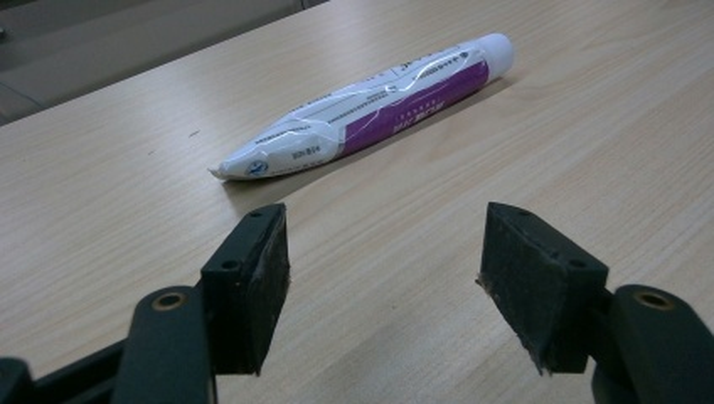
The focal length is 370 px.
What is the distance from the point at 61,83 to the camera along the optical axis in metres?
1.269

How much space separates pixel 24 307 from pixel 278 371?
0.134 metres

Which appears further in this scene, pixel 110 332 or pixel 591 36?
pixel 591 36

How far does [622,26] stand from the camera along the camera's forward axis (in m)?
0.268

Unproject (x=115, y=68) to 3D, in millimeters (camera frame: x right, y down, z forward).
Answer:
(-886, -492, 1328)

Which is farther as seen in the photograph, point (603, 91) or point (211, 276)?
point (603, 91)

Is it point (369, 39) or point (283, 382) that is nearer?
point (283, 382)

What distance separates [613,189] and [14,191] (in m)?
0.358

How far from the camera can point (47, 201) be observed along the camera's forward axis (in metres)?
0.232

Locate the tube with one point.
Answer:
[371,105]

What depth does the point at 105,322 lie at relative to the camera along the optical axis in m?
0.155

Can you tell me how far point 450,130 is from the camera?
213 millimetres

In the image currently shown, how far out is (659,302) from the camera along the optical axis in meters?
0.062

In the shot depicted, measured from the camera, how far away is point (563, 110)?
207mm

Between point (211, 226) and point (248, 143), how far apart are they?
0.047m

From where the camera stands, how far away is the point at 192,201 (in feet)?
0.679

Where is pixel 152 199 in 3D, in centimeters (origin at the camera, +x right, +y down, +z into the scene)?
(-12.1, -0.2, 21.6)

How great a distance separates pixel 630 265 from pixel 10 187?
1.191 ft
